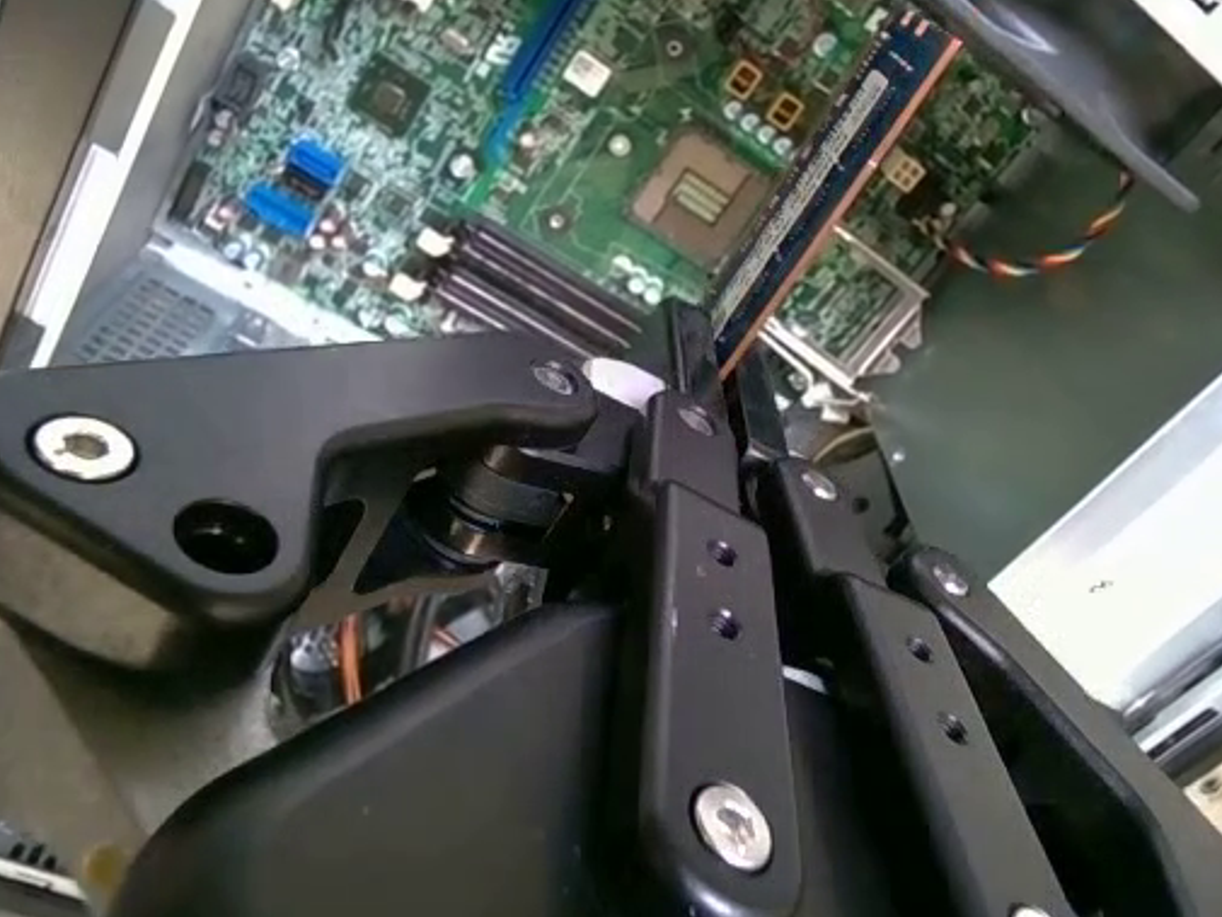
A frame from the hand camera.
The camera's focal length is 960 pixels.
[request] Which border of the image, right or left, is nearer to the ram?
[reply] right
[request] Is the ram neither right of the centre nor in the exact middle of the photo?
[reply] no
